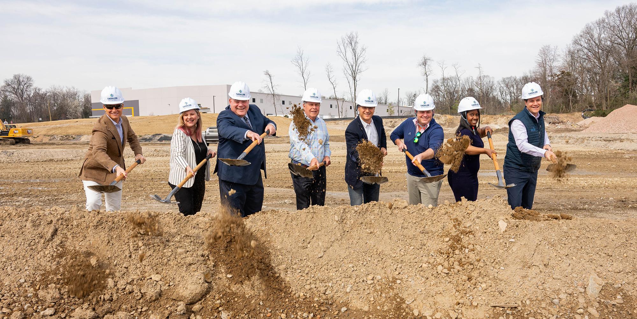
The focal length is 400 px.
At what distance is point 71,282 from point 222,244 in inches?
48.1

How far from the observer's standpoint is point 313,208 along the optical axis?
421 centimetres

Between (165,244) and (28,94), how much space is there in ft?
251

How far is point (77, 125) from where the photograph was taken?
35.3 m

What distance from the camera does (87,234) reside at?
3.63m

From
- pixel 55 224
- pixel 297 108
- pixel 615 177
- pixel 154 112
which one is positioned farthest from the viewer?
pixel 154 112

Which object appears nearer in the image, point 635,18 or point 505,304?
point 505,304

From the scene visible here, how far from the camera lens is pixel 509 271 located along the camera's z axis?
345cm

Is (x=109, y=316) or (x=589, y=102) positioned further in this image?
(x=589, y=102)

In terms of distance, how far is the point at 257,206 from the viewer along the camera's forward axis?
4402 millimetres

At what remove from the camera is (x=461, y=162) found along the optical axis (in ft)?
15.3

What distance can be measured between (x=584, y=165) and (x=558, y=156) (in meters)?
9.74

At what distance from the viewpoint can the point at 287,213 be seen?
13.6 feet

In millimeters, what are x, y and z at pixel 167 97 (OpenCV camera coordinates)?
(-23532, -9646, 62406)

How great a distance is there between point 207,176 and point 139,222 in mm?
1117

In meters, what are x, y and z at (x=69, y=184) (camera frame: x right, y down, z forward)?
(-6.30, 0.63, 10.15)

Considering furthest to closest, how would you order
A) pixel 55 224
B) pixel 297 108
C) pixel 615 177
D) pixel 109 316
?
pixel 615 177, pixel 297 108, pixel 55 224, pixel 109 316

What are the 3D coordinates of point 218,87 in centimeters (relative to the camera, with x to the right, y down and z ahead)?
(-1527, -1095, 6109)

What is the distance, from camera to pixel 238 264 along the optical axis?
11.7 feet

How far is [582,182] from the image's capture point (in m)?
9.54

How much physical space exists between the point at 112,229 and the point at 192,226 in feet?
2.32

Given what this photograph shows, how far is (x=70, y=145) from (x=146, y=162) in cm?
1201

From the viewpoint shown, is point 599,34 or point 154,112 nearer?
point 599,34
